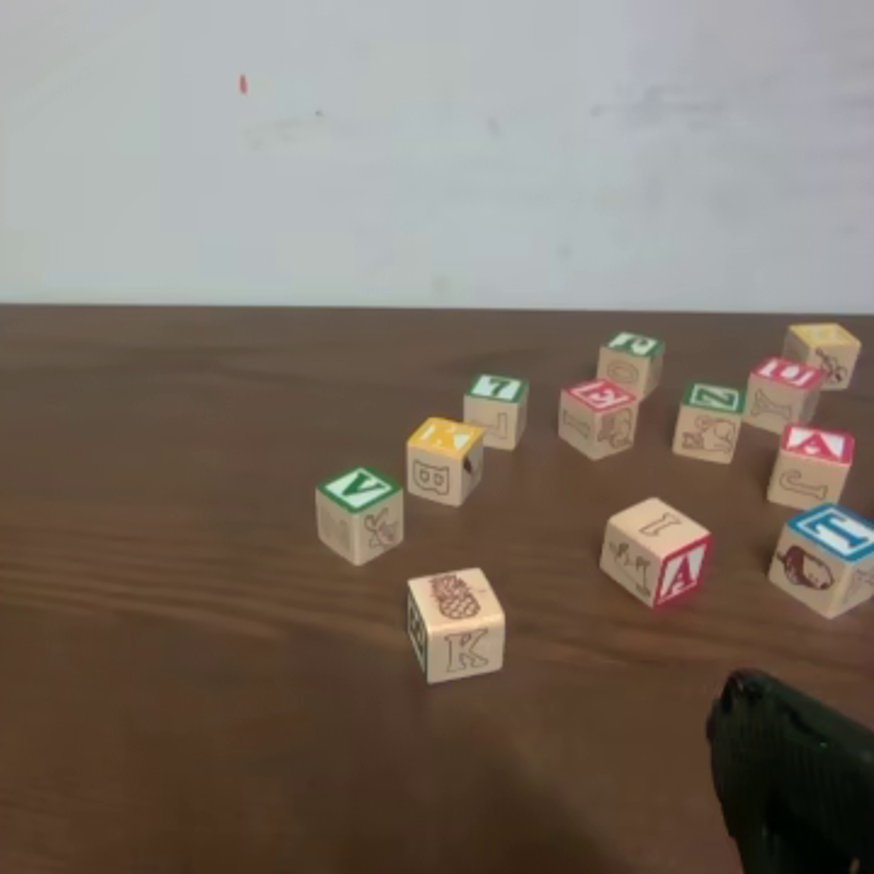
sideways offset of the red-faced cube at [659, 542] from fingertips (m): right 0.14
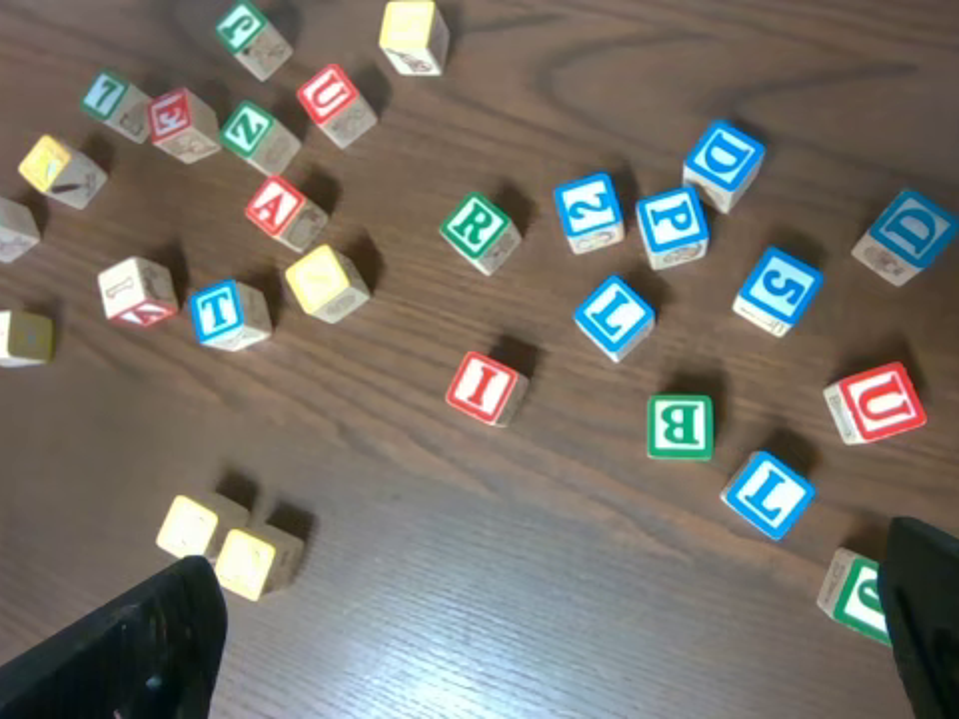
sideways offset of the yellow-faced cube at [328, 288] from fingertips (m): left 0.11
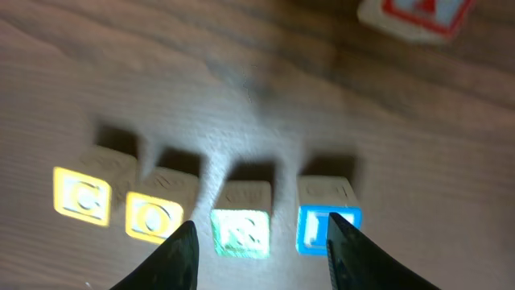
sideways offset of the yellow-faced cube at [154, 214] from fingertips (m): left 0.05
